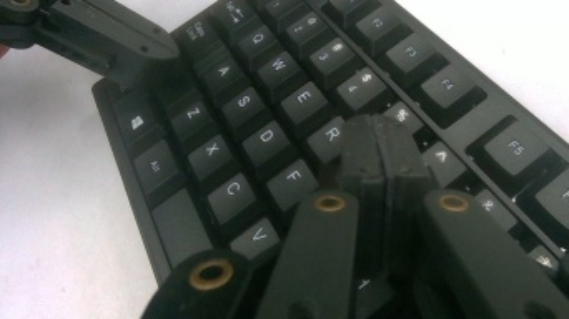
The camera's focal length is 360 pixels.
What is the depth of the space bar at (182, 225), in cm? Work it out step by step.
True size ≈ 1.5 cm
Edge pixels: (160, 235), (198, 218)
Apparent size = √((198 - 160)² + (235 - 218)²) = 42 px
Distance = focal length · true size / apparent size = 360 · 1.5 / 42 = 12.9 cm
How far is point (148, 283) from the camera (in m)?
0.13
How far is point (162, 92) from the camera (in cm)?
14.8
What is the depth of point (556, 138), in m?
0.11
